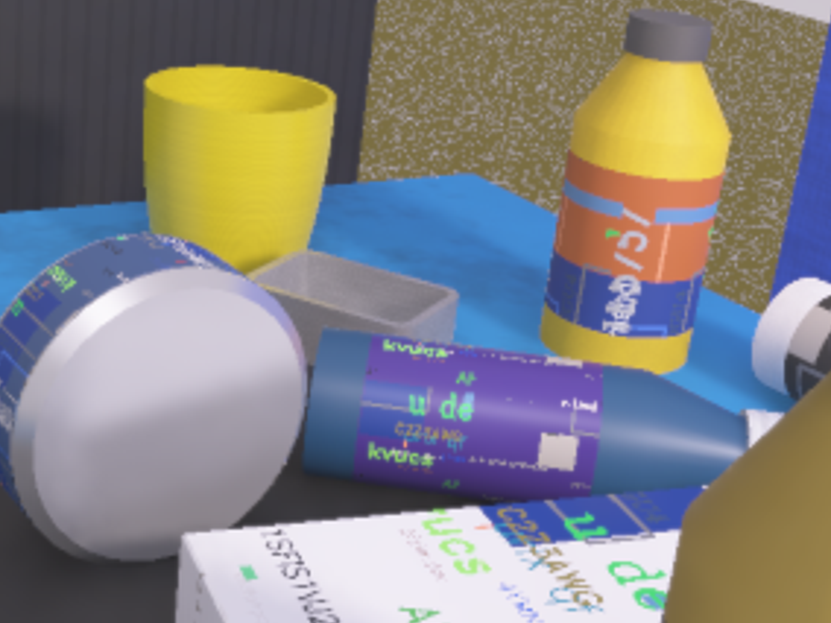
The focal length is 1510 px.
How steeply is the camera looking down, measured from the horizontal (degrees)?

21

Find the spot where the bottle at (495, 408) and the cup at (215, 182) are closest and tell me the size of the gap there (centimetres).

12

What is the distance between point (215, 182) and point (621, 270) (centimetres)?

16

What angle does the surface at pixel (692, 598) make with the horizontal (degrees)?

90

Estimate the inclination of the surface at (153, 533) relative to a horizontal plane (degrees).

90

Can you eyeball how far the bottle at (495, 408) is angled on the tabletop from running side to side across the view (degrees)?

4

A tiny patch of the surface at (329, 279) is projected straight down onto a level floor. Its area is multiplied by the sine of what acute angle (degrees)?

0

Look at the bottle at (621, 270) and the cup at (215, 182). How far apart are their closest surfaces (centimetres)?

9

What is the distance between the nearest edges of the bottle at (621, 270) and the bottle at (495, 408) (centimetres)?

9

